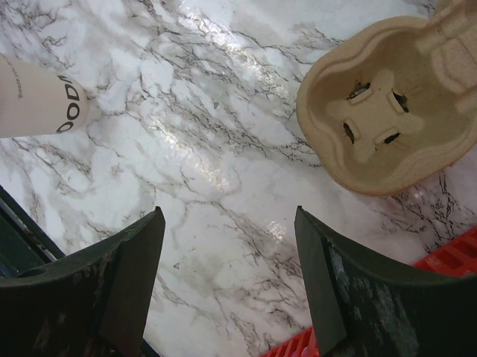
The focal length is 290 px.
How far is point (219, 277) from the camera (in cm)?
32.0
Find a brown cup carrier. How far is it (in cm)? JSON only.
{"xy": [386, 103], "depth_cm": 22.7}
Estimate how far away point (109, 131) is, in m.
0.334
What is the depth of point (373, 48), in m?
0.192
